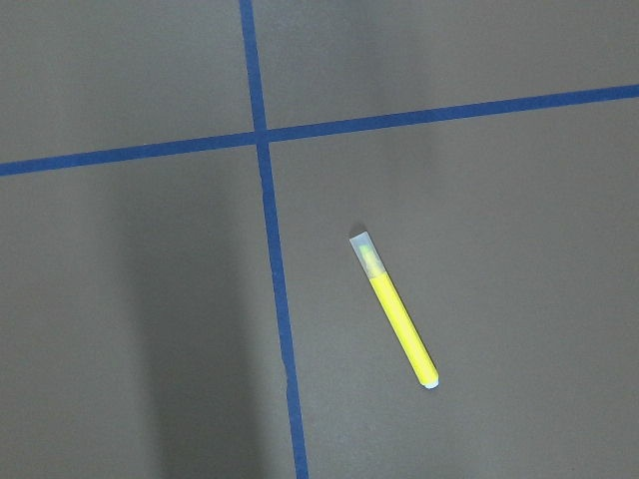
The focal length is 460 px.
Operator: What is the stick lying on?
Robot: It is lying on a flat greyish surface marked with lines.
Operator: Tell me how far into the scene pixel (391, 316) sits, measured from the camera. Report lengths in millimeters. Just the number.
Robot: 367
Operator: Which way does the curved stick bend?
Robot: The stick isn't curved; it is straight.
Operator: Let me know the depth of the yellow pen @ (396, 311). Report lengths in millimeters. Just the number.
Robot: 366
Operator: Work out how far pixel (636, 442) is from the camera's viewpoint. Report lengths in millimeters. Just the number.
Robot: 375
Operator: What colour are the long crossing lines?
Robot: The crossing lines are blue.
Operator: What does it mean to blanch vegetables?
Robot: Boil briefly, then cool in ice water
